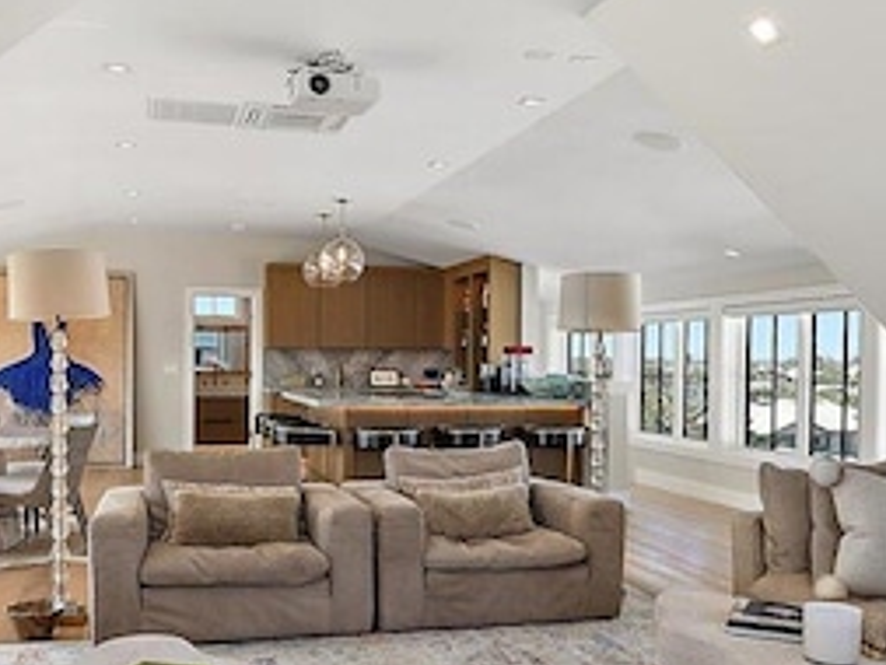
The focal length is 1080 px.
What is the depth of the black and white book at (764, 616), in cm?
318.8
